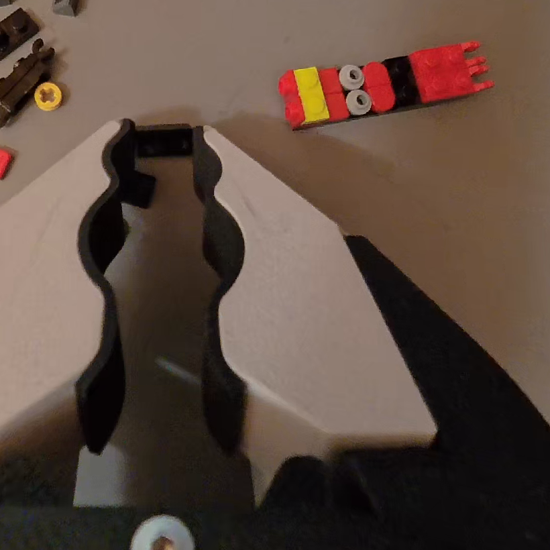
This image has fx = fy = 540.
For the log: distance between pixel (404, 260) and pixel (229, 34) in cm?
Answer: 8.7 cm.
For the log: distance between pixel (320, 135) and pixel (368, 489) in cm?
Answer: 12.1 cm.
For the log: distance between pixel (378, 412) and pixel (504, 349) in cm?
Answer: 12.2 cm.
Let me know the depth of pixel (368, 489). Use cm.
Answer: 6.8 cm.
Distance from camera to pixel (426, 367): does it exceed 20 cm? Answer yes or no.
Answer: No.
What depth would a depth sensor at the camera report for pixel (229, 34) in cm?
Answer: 15.9 cm.
